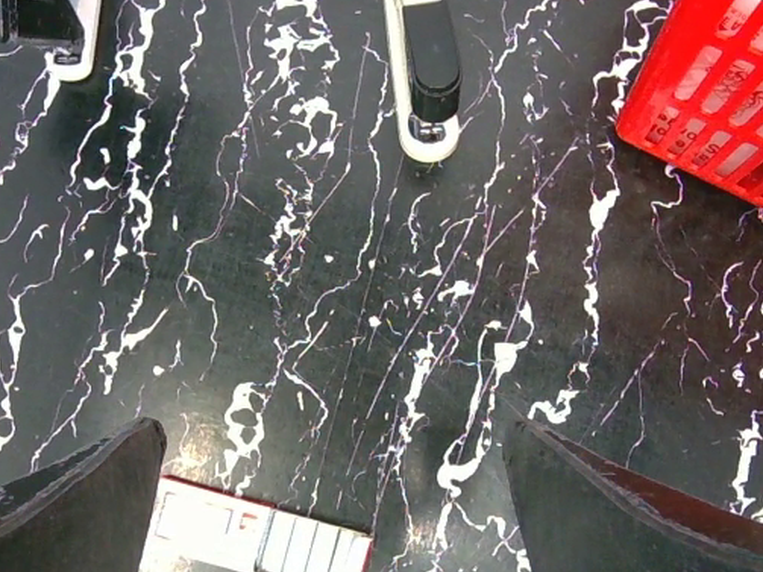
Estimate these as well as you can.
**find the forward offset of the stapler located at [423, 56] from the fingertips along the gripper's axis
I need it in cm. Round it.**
That'd be 25 centimeters.

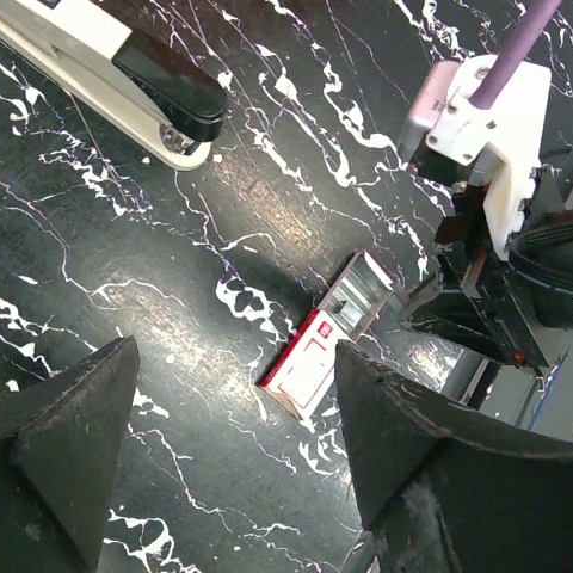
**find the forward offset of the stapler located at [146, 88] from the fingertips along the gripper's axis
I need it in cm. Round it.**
That'd be 16 centimeters.

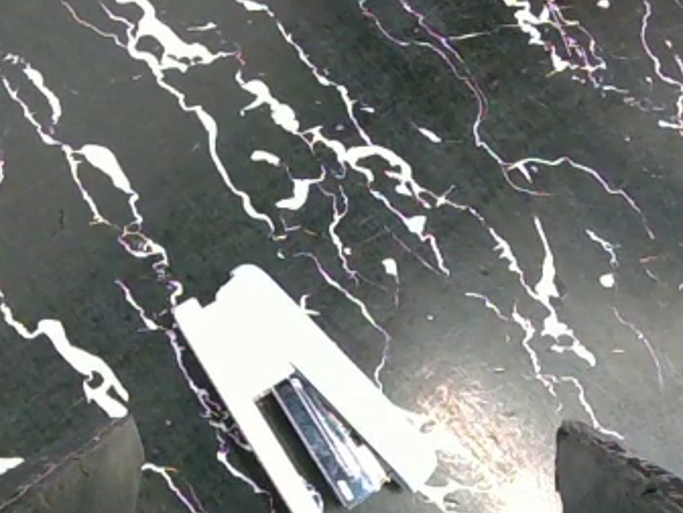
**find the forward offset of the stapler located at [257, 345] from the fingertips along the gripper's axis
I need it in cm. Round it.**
That'd be 10 centimeters.

